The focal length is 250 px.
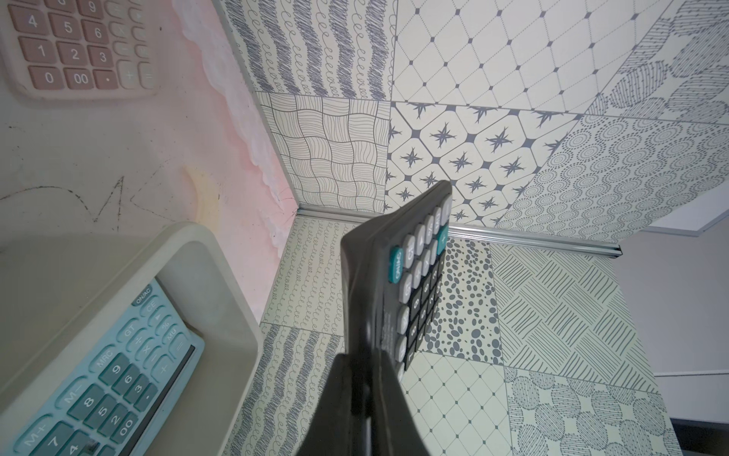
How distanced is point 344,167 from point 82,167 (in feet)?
1.607

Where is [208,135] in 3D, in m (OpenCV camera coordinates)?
(-0.229, -0.123, 0.387)

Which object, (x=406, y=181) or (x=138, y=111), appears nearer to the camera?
(x=138, y=111)

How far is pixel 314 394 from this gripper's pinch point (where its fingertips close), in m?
0.631

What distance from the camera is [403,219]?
123 mm

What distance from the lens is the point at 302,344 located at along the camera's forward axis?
673mm

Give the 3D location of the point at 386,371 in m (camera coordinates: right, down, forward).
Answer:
(0.009, 0.045, 0.082)

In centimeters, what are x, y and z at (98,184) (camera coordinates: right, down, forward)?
(-25.6, -3.4, 25.1)

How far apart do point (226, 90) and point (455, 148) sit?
1.476 ft

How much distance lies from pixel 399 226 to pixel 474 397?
659 millimetres

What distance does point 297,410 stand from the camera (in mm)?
603

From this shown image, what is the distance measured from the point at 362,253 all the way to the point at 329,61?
444mm

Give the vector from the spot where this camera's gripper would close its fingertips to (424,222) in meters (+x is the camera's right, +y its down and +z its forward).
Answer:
(0.036, -0.050, 0.047)

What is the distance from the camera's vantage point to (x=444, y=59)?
1.350 feet

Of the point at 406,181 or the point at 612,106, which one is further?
the point at 406,181

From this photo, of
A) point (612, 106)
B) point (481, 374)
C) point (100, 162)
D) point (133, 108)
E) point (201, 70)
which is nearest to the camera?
point (100, 162)

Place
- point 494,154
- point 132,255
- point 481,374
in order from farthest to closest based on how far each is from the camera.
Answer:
point 481,374, point 494,154, point 132,255

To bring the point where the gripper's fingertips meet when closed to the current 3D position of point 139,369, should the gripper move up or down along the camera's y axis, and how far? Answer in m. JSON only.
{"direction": "down", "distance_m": 0.067}

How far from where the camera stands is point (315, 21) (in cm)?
39.7

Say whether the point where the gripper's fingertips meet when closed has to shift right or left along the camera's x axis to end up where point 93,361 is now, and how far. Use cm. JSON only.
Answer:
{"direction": "left", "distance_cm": 19.0}

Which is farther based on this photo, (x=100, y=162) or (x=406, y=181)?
(x=406, y=181)

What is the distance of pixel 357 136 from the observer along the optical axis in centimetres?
57.3

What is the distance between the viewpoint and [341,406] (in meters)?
0.069

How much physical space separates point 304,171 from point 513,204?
56.6 cm

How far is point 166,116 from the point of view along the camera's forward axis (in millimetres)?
314

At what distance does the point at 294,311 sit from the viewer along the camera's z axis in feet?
2.345

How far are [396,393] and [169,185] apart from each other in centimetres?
37.4
